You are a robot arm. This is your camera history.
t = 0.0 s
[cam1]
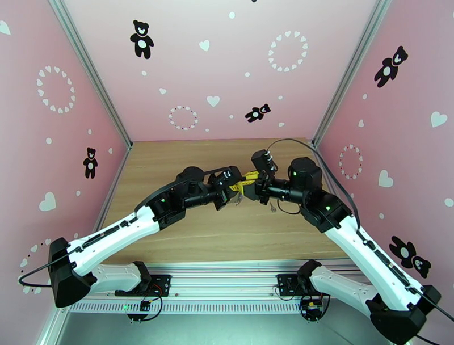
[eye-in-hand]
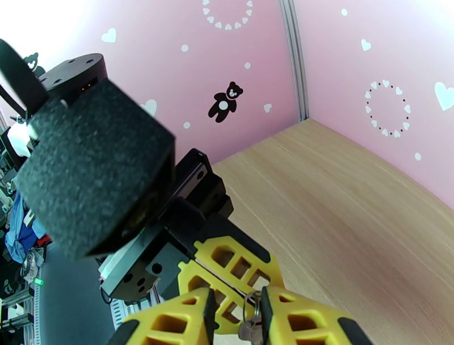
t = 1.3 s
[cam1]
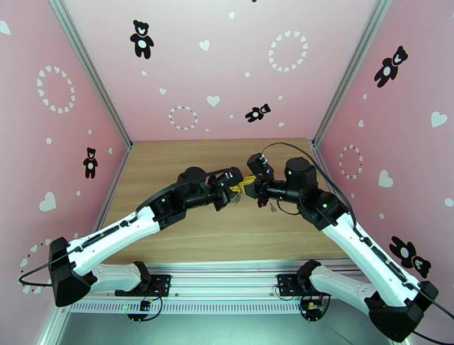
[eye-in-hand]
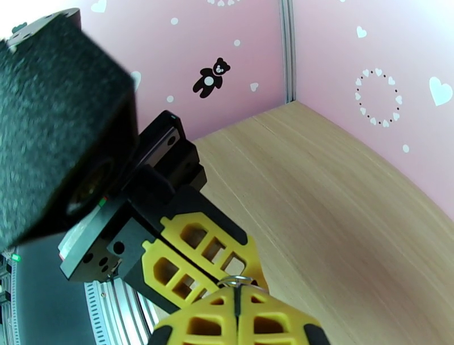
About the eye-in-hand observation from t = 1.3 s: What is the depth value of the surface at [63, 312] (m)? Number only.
0.365
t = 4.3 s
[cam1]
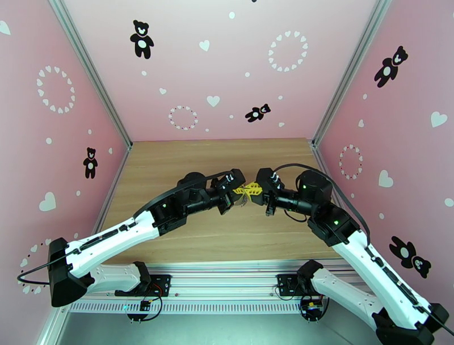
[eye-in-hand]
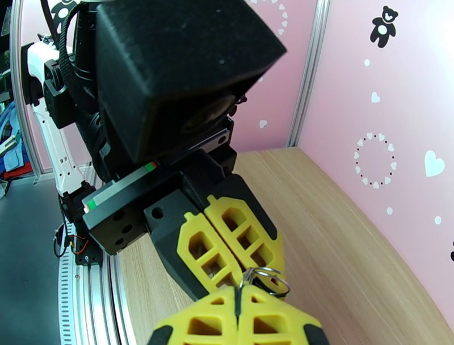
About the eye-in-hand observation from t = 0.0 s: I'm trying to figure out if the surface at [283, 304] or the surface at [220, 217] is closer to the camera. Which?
surface at [283, 304]
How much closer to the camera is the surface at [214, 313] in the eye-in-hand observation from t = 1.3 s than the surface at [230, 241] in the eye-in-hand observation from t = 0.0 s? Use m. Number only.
0.049
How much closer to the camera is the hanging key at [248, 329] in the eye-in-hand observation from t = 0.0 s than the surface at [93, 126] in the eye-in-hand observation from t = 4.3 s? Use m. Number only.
0.037
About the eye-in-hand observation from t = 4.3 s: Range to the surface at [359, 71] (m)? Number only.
0.632
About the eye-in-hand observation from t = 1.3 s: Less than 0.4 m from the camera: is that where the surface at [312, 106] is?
no
